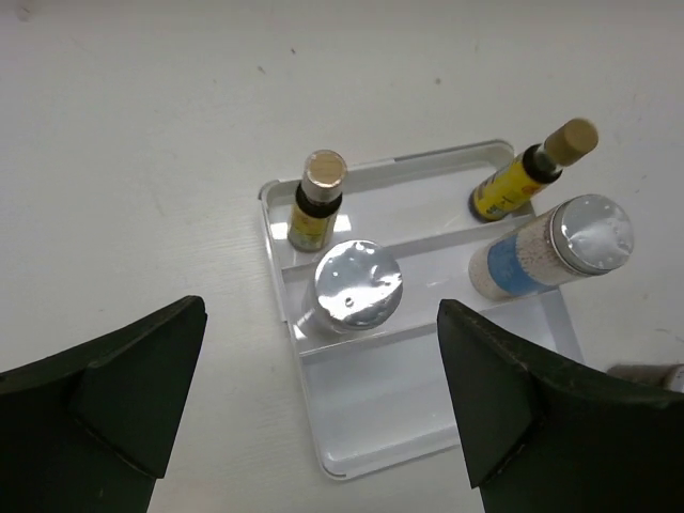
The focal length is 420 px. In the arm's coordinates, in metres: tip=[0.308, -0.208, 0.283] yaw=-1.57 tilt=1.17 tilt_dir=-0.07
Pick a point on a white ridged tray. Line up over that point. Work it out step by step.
White ridged tray: at (374, 408)
Going straight down, the gripper lands at: (289, 354)
Offset right in the image ≈ 0.081 m
Offset up in the image ≈ -0.051 m
Image right, in the arm's axes = (cos(yaw), sin(yaw)) = (cos(-1.57), sin(-1.57)) = (0.001, -1.000)
Image up, in the arm's axes = (-sin(yaw), cos(yaw)) = (1.000, 0.001)
Move = offset right * image right + offset up * image up = 0.081 * (0.001, -1.000) + (-0.051) * (1.000, 0.001) = (-0.051, -0.081) m
New position = tip + move = (0.308, -0.208) + (-0.051, -0.081) = (0.257, -0.289) m
Distance to move = sqrt((-0.051)^2 + (-0.081)^2) = 0.096 m
Lined up already (within 0.02 m)? 0.096 >= 0.02, so no
